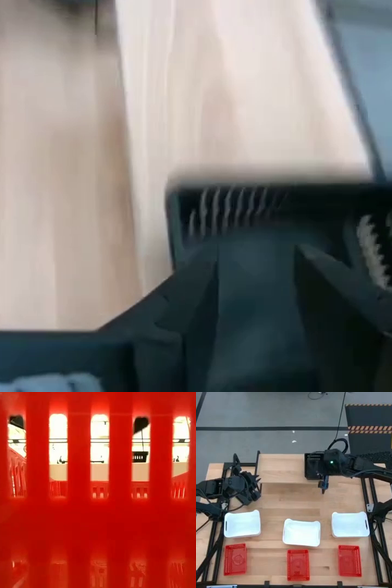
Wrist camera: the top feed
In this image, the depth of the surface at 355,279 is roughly 7.7 cm.
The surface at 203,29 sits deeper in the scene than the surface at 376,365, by 22.8 cm.
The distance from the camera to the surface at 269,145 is 26.0 cm.
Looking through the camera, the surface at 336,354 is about 7.4 cm away.
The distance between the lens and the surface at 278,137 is 26.5 cm.
